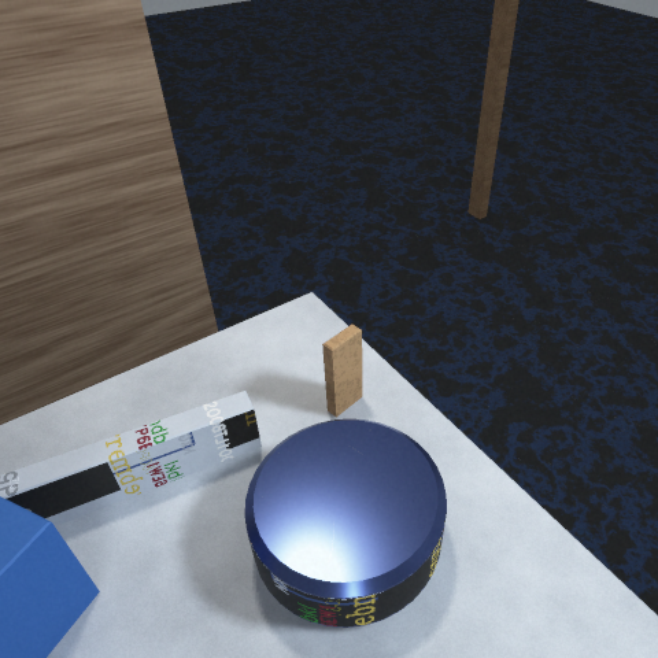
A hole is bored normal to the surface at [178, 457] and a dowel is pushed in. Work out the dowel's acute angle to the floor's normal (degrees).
Approximately 90°
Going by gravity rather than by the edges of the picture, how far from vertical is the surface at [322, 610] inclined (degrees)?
Approximately 0°
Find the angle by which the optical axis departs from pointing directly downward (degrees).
Approximately 48°
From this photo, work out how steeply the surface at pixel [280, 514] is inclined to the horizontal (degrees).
Approximately 0°
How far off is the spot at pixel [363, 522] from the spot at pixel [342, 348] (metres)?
Approximately 0.09 meters
